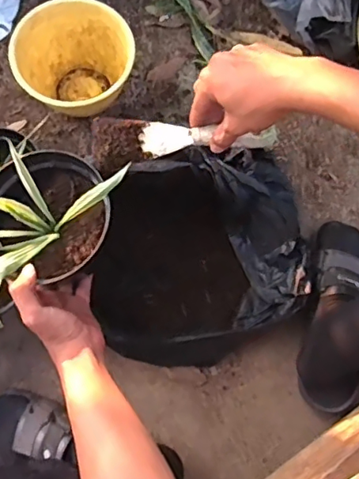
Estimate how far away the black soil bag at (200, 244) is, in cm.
77.1
